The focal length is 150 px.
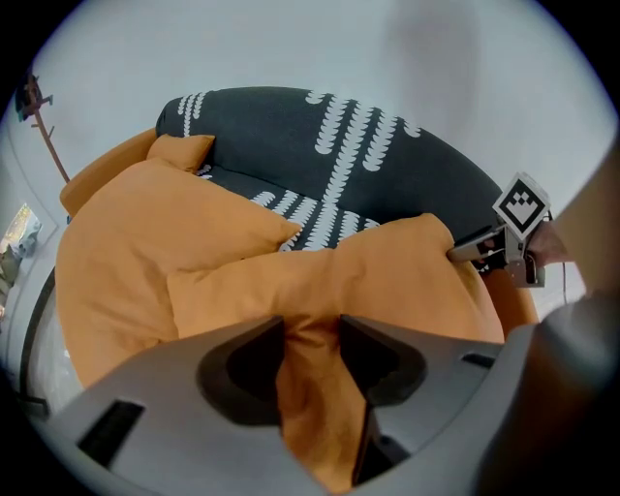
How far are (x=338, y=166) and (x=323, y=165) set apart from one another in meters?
0.043

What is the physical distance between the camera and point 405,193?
0.342 meters

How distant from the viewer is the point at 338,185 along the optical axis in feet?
1.285

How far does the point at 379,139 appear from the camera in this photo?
0.289 meters

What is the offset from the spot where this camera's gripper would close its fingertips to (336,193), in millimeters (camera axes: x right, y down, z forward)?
(73, -216, 298)

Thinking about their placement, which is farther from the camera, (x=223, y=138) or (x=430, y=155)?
(x=223, y=138)

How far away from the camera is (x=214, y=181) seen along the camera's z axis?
16.51 inches

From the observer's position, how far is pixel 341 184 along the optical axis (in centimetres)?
38.7

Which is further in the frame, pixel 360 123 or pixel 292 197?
pixel 292 197

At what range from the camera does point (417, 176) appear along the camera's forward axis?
307 mm

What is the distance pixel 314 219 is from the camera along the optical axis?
383 millimetres

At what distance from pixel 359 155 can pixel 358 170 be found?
41mm

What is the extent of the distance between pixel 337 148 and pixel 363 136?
0.242ft

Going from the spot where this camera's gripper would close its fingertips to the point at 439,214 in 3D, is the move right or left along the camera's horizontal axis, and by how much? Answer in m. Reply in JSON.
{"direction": "right", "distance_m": 0.372}

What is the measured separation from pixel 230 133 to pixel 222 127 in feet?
0.140

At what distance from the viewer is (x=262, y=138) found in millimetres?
363

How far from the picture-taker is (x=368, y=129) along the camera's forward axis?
11.20 inches

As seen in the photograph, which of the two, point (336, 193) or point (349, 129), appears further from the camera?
point (336, 193)

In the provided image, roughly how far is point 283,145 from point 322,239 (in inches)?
11.64

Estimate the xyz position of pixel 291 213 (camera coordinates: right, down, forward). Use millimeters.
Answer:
(-48, -95, 386)

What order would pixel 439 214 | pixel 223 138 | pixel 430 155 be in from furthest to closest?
pixel 223 138 → pixel 439 214 → pixel 430 155

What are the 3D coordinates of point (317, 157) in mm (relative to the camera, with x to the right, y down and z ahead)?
(23, -251, 362)

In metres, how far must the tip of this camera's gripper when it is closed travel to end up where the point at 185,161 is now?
0.604

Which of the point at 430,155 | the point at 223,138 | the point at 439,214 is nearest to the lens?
the point at 430,155

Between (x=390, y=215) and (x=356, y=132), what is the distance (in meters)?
0.247

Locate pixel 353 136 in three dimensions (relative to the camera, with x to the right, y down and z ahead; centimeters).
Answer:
(11.1, -28.3, 30.4)
